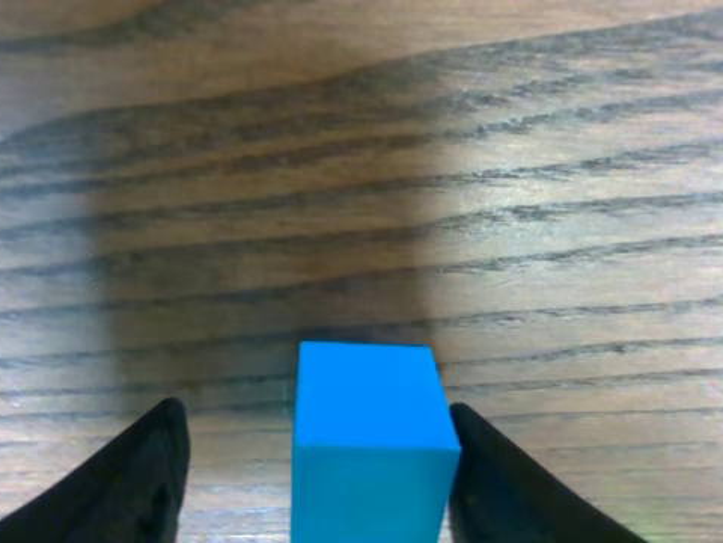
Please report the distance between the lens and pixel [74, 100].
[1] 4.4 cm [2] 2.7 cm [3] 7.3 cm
[3]
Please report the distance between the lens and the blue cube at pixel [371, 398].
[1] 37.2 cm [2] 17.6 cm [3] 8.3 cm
[3]
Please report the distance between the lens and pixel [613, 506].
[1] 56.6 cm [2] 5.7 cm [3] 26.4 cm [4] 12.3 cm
[4]
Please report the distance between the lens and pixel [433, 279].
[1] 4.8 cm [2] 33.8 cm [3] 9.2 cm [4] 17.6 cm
[3]
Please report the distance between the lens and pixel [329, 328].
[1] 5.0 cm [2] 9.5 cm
[2]
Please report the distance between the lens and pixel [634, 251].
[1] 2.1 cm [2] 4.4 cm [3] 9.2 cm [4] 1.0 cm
[3]
